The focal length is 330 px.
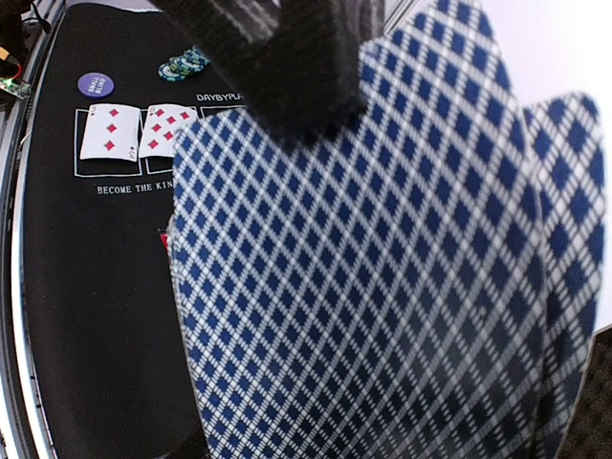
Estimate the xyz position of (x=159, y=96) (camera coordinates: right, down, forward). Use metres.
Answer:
(-0.183, -0.162, 0.351)

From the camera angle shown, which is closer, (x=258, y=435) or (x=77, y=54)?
(x=258, y=435)

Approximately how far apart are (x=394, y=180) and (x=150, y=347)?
254mm

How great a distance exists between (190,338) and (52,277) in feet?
0.778

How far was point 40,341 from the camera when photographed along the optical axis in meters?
0.176

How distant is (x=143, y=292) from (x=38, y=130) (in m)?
0.207

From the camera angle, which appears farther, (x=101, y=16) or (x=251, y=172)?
(x=101, y=16)

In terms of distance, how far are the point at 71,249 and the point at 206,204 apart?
0.818ft

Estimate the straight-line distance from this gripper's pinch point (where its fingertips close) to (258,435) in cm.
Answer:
4.6

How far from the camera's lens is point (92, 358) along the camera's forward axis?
197 mm

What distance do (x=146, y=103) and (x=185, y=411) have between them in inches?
13.00

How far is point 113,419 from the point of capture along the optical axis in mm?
183

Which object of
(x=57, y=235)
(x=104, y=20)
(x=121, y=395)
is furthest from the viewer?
(x=104, y=20)

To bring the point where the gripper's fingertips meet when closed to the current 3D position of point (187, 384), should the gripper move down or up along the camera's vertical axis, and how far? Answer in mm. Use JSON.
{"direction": "down", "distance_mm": 74}

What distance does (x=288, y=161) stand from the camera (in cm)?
4.8

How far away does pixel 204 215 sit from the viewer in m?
0.053

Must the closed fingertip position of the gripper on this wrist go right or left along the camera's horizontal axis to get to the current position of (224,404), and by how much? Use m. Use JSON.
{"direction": "left", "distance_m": 0.016}

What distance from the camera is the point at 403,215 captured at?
0.143ft

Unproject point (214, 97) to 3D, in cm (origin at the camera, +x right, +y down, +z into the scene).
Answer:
(-12.1, -16.9, 38.8)

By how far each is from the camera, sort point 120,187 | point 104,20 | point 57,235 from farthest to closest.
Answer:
point 104,20 > point 120,187 > point 57,235

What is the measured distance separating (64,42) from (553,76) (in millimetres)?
730

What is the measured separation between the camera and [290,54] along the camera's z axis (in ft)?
0.129

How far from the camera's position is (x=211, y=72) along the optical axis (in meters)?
0.409

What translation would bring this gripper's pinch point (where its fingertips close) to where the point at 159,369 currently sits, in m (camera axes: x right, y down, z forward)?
(-0.120, 0.061, 0.132)

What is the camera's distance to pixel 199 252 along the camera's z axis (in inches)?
2.11

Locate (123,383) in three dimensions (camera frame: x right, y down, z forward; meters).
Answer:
(-0.141, 0.119, 0.203)

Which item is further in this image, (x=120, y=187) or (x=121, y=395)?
(x=120, y=187)
